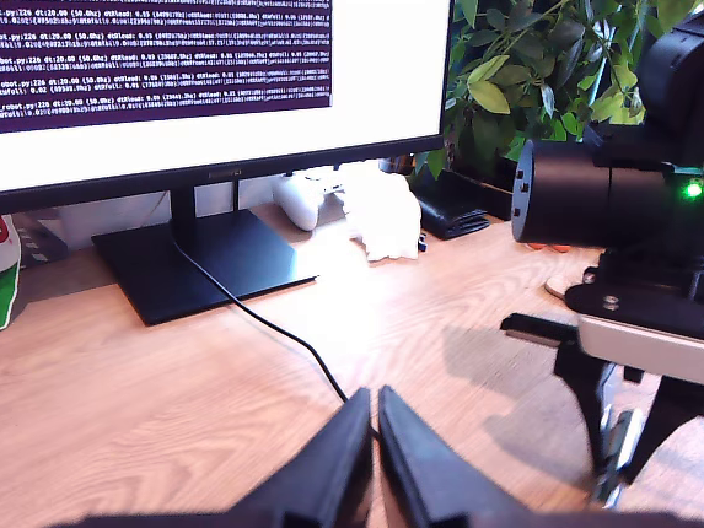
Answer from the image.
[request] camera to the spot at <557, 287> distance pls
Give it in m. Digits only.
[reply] 0.610
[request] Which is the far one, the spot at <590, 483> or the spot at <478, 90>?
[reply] spot at <478, 90>
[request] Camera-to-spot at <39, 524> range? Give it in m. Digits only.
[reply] 0.320
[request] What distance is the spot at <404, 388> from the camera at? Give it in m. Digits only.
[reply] 0.452
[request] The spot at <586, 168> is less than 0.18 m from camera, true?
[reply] no
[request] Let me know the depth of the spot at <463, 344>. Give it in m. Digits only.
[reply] 0.513
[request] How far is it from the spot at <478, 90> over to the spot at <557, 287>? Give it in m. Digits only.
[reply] 0.256
